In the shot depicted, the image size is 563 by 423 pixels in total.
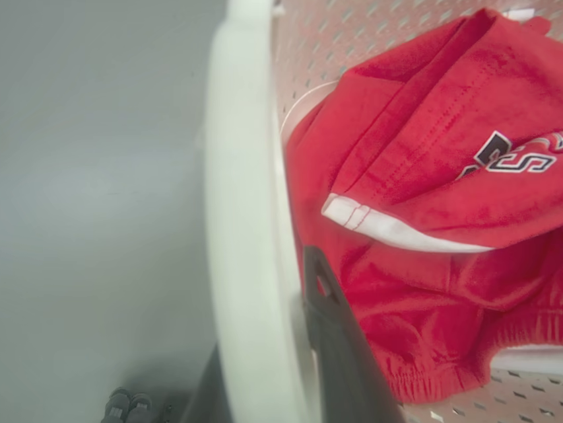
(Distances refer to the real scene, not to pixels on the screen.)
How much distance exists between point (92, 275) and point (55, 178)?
110mm

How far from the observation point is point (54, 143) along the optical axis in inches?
13.44

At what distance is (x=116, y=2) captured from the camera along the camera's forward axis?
34.2 cm

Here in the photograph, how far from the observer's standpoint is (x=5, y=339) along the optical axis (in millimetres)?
347

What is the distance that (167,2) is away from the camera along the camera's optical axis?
0.35 meters

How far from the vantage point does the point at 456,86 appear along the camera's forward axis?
0.547ft

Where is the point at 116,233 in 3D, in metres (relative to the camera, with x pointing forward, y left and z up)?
(0.362, 0.181, -0.025)

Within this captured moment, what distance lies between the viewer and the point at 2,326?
346mm

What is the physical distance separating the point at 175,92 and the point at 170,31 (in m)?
0.06

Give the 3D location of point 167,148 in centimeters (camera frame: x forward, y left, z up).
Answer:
(36.2, 12.3, 6.8)

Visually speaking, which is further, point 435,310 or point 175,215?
point 175,215

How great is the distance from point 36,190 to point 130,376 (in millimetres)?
234

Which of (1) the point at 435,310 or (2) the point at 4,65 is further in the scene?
(2) the point at 4,65

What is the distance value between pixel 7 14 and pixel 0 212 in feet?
0.64

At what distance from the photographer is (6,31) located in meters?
0.33

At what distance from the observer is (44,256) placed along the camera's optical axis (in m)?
0.35

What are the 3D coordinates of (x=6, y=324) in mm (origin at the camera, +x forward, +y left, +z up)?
(347, 299, -122)

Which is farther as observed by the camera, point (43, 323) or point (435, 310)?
point (43, 323)

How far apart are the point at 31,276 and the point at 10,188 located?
94 millimetres

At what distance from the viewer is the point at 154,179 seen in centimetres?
36.3

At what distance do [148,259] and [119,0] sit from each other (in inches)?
10.70
